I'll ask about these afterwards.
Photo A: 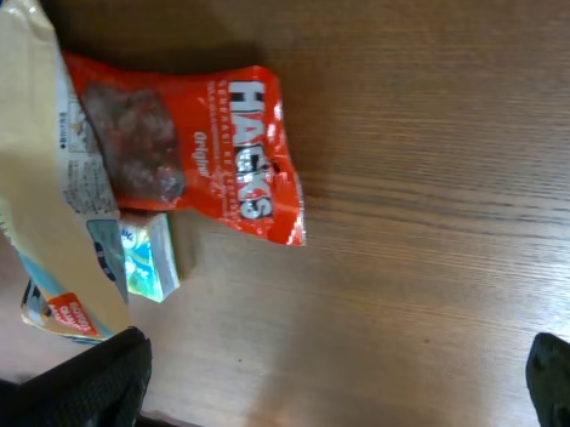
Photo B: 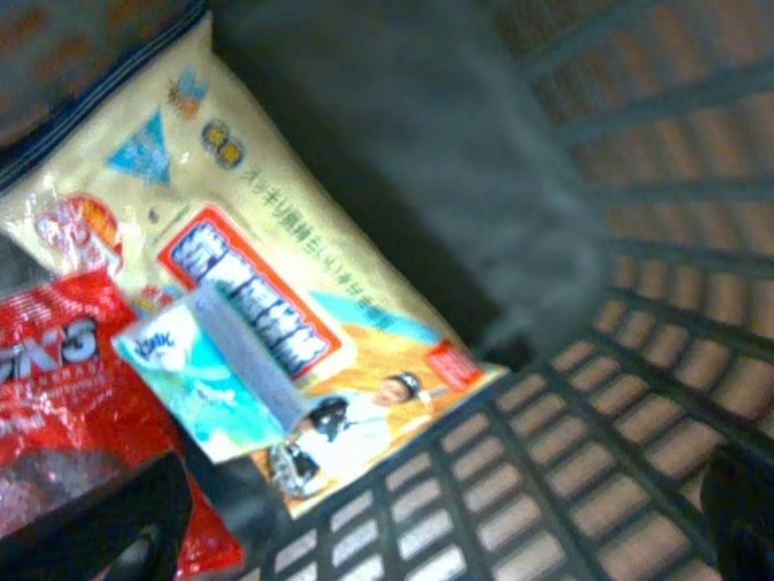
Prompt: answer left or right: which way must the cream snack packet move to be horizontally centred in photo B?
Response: right

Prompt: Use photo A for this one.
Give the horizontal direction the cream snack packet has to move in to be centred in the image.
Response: right

